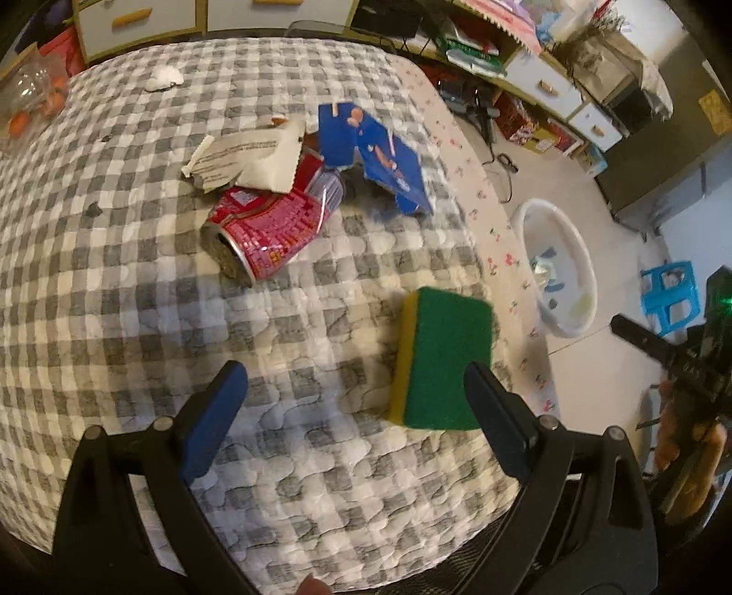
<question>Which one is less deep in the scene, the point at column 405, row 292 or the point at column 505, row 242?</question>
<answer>The point at column 405, row 292.</answer>
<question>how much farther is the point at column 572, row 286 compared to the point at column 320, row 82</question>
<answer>8.8 cm.</answer>
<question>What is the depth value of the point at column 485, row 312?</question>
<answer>17.4 cm.</answer>
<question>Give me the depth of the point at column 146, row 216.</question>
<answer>15.9 cm.</answer>
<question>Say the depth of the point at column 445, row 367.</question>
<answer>15.4 cm.</answer>
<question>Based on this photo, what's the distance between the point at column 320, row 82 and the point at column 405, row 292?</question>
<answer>24.4 cm.</answer>
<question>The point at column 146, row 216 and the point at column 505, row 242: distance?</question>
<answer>31.8 cm.</answer>
